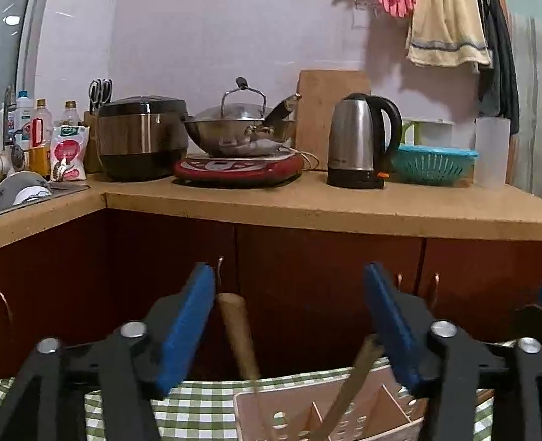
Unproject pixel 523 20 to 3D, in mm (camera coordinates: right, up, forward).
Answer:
(1197, 924, 857)

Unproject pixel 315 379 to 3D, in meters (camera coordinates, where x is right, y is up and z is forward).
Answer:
(0.061, -0.232, 0.404)

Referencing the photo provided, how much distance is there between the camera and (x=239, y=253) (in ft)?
2.036

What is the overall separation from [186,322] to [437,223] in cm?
51.0

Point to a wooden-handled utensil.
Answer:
(240, 340)

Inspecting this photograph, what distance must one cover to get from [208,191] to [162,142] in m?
0.256

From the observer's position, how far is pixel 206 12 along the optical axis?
1.035 meters

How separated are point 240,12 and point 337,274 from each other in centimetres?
102.9

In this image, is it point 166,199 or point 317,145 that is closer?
point 166,199

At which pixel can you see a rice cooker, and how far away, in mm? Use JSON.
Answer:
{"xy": [140, 136], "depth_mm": 772}

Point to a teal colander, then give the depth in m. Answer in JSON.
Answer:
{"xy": [433, 164], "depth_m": 0.725}

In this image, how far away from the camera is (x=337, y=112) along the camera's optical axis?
0.719 metres

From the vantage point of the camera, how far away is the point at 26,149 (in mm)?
768

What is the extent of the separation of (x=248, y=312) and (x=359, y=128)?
1.614ft

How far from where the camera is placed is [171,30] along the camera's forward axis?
109.4cm

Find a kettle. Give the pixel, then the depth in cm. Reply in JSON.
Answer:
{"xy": [363, 141], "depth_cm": 69.1}

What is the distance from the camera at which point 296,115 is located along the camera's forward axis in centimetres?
104.3

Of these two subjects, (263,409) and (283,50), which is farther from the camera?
(283,50)

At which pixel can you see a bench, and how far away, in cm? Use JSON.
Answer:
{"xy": [200, 430], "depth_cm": 29.9}

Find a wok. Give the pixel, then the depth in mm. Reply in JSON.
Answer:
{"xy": [240, 129], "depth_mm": 730}

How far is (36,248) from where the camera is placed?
1.618 ft

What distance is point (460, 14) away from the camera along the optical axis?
0.709 m

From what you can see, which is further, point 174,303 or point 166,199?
point 166,199
